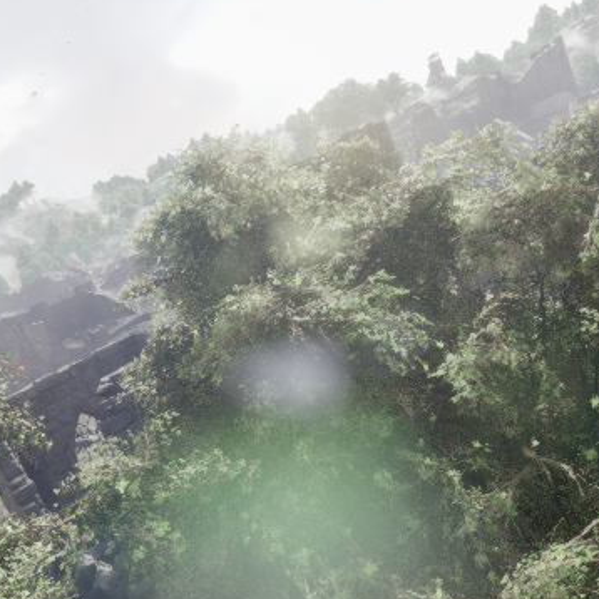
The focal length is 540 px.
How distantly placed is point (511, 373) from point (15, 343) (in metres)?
46.4

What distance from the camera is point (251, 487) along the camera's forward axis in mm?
3765

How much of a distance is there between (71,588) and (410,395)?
13.3ft

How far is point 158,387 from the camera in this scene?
8.08 metres

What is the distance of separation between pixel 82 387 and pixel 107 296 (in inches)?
1544

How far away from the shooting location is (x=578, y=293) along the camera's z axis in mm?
4566

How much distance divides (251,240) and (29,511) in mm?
11187

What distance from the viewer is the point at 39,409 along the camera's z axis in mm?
16515

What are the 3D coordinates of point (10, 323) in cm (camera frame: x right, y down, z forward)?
(-2810, 239, 5235)

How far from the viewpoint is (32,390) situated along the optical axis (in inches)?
648

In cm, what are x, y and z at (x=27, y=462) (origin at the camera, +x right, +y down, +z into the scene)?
(-813, 489, 1608)

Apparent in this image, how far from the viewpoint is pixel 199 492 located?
12.4ft

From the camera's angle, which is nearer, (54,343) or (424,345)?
(424,345)

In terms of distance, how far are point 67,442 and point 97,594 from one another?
586 centimetres

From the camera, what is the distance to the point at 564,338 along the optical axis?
4.26 meters

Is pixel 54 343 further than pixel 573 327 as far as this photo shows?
Yes

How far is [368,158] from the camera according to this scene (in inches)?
430

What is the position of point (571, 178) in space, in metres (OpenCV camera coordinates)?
(2.64, -1.17, 5.17)

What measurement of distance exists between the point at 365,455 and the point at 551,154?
15.6m

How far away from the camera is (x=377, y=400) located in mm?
4330
